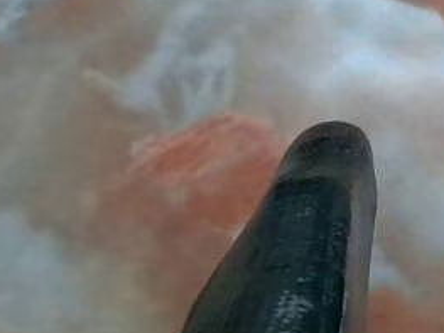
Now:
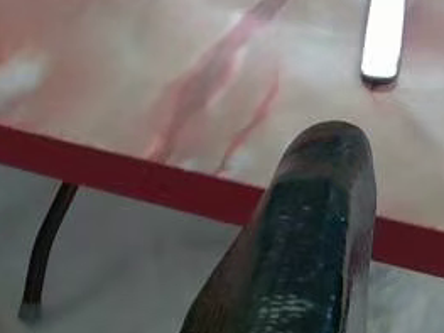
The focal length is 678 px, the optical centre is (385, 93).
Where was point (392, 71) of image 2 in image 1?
out of view
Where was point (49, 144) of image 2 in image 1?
out of view
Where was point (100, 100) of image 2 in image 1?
out of view
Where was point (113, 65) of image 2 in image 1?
out of view
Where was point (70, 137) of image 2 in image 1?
out of view
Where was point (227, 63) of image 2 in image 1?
out of view
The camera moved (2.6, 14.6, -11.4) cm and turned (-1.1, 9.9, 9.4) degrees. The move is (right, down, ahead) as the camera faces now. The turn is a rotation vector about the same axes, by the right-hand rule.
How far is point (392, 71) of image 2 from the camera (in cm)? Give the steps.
In image 1: out of view, so can't triangulate
Depth by eye ≈ 17.0 cm
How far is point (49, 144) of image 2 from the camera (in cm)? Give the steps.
In image 1: out of view, so can't triangulate
Depth by eye ≈ 16.4 cm
